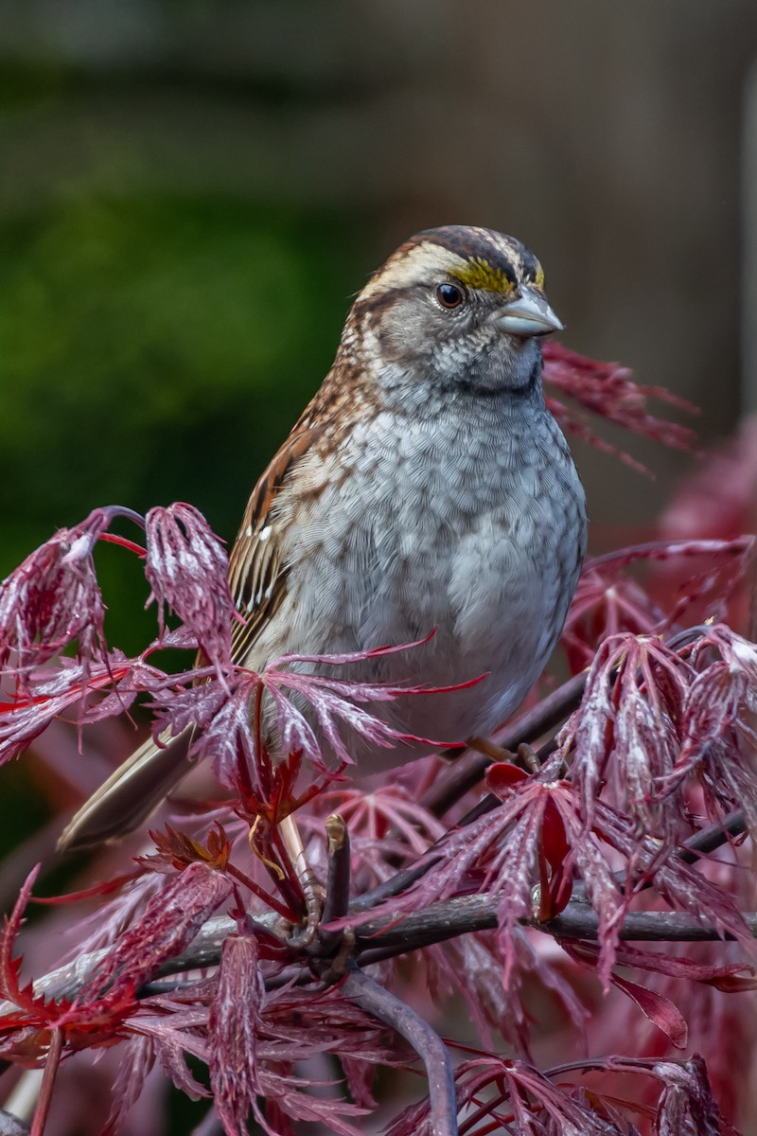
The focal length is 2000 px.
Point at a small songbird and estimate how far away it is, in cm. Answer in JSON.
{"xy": [406, 511], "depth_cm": 41.2}
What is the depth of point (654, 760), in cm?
29.2
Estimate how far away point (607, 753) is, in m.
0.295
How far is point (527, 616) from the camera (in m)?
0.413
